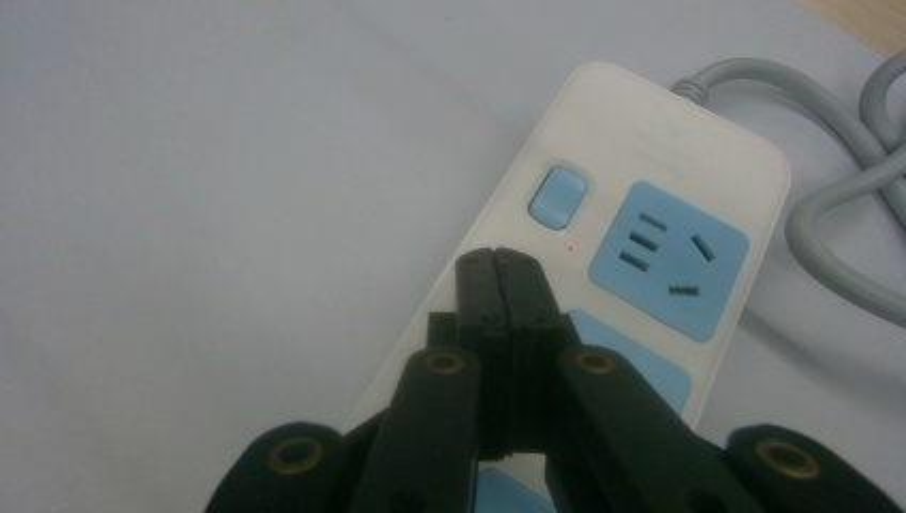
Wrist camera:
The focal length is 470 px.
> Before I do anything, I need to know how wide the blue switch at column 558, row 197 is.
1.1 centimeters
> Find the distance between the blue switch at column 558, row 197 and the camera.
12.6 centimeters
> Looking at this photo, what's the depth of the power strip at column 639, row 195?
12.7 centimeters
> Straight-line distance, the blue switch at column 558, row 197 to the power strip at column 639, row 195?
2.2 centimeters
